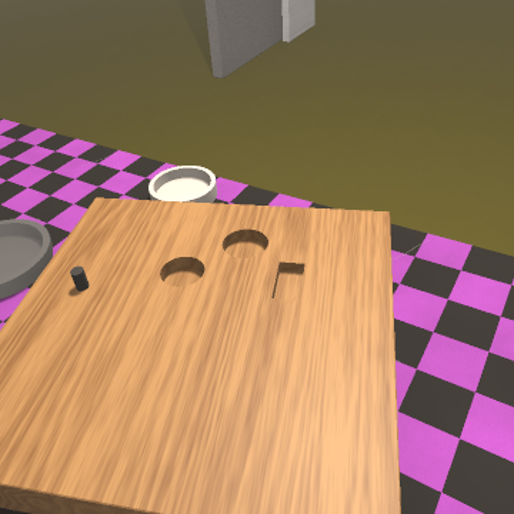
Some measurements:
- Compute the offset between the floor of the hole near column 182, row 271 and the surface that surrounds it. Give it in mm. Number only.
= 9
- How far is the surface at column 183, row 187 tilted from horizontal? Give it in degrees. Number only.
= 0
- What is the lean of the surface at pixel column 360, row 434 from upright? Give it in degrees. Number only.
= 90
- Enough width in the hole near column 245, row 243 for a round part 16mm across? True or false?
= true
